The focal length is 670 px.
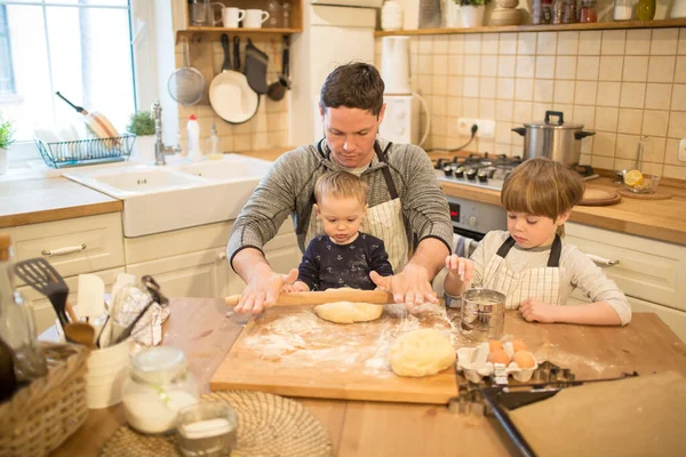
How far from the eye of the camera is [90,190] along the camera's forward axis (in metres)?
2.40

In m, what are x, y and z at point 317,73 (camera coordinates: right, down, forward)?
(-0.12, -0.74, 3.21)

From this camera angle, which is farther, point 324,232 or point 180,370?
point 324,232

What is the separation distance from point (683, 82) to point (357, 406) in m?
1.97

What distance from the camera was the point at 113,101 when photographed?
3.05m

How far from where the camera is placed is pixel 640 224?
2.07 meters

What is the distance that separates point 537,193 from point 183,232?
1.36 m

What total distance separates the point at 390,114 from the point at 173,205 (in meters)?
1.21

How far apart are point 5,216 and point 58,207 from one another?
163mm

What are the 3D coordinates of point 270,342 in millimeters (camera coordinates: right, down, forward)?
(-140, 220, 1302)

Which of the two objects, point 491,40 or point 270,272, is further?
point 491,40

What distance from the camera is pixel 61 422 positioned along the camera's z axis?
970 mm

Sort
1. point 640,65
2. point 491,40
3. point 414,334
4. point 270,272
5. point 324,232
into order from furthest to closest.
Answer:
point 491,40 > point 640,65 > point 324,232 > point 270,272 > point 414,334

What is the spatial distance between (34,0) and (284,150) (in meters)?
1.25

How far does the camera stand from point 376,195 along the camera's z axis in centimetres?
189

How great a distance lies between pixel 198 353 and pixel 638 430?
773 mm

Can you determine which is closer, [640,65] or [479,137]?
[640,65]

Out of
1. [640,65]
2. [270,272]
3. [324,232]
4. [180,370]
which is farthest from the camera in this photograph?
[640,65]

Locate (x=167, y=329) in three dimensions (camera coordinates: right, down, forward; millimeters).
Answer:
(-364, 210, 1397)

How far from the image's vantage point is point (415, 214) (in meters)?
1.87

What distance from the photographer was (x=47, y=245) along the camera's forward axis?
2.15m

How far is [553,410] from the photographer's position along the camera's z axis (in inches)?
40.8

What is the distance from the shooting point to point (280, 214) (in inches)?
73.8
